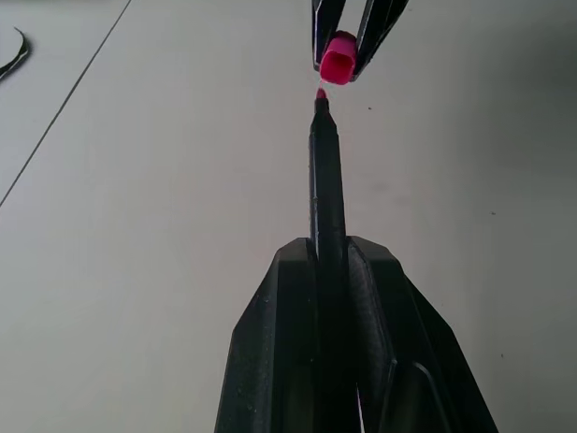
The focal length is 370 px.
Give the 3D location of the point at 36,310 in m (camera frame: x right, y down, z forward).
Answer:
(-0.111, 0.041, 0.161)

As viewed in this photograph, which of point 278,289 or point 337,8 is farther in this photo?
point 337,8

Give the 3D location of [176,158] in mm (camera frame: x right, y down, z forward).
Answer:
(-64, -33, 211)

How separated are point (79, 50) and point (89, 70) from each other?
0.101 feet

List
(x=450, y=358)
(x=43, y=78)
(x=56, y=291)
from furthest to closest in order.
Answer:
1. (x=43, y=78)
2. (x=56, y=291)
3. (x=450, y=358)

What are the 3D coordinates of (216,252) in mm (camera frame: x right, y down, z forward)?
(-34, 17, 175)

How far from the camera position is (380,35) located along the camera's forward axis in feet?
0.447

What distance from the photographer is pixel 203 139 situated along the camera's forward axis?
0.219 m

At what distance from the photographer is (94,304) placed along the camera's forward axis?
16.2cm

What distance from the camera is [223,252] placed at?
0.573 ft

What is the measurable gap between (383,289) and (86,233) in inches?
6.53

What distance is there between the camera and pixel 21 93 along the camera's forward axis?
0.251 metres

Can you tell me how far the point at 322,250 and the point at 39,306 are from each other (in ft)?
0.470

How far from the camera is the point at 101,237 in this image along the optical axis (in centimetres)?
18.3

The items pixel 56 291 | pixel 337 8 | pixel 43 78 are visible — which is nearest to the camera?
pixel 337 8

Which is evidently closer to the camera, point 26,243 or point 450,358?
point 450,358

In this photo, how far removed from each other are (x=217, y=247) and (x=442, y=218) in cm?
11.0

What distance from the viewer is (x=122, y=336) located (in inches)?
6.02

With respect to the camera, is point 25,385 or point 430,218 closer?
point 25,385

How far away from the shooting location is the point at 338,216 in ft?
0.308

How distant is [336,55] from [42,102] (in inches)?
8.49

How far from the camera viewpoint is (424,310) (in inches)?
2.67

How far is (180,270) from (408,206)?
115mm
